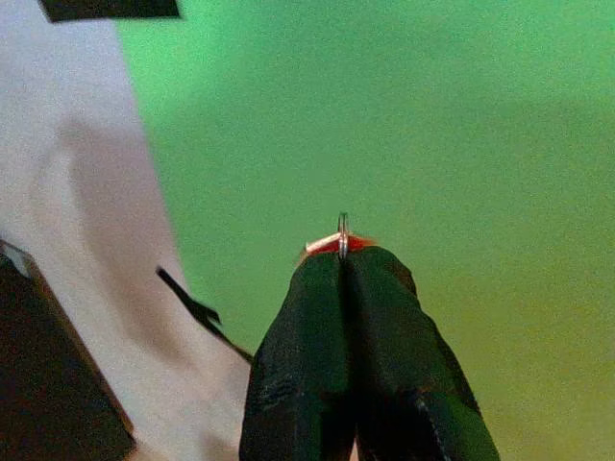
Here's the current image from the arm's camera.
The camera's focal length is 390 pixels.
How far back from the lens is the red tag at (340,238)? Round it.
11 cm.
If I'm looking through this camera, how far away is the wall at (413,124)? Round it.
14 cm.
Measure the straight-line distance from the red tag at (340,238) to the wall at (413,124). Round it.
6 cm.
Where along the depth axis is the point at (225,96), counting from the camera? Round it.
18 cm.
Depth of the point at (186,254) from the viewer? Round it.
27 cm.
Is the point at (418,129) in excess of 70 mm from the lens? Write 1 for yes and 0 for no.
1
